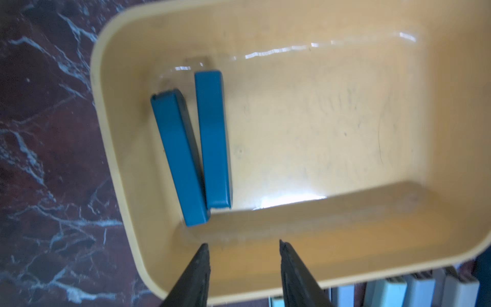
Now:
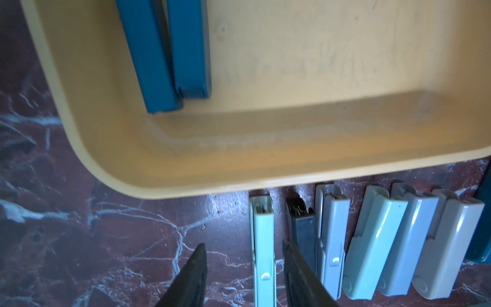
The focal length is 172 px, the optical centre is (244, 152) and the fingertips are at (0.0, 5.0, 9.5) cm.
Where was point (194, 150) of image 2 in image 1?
[219, 243]
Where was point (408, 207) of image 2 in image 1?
[407, 290]
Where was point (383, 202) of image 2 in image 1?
[384, 285]
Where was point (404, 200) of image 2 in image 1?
[403, 282]
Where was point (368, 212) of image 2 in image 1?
[371, 298]
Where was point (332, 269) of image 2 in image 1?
out of view
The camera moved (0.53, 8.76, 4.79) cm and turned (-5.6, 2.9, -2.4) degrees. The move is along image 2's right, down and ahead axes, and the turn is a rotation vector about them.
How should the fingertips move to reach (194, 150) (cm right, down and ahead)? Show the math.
Match in image 1: (219, 243)
Lens distortion: small, but non-square pixels can throw off triangulation
Depth by eye ≈ 18.1 cm
Right of the camera = (x - centre x) * depth / focal length = (194 - 244) * 18.1 / 172 = -5.3 cm
Down from the camera = (y - centre y) * depth / focal length = (150 - 152) * 18.1 / 172 = -0.2 cm
Offset = (right, down, depth) - fingertips = (-5.3, -0.2, 18.1) - (0.0, 5.0, 9.5) = (-5.3, -5.2, 8.6) cm
Between the fingers? no
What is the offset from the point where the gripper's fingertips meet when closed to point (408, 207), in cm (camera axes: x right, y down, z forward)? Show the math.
Match in image 1: (407, 290)
Lens distortion: small, but non-square pixels can throw off triangulation
Depth by eye ≈ 19.1 cm
Right of the camera ≈ 18.2 cm
Down from the camera ≈ 5.7 cm
Offset = (right, down, depth) - fingertips = (18.2, 5.7, 19.1) - (0.0, 5.0, 9.5) = (18.2, 0.7, 9.6) cm
Between the fingers? no
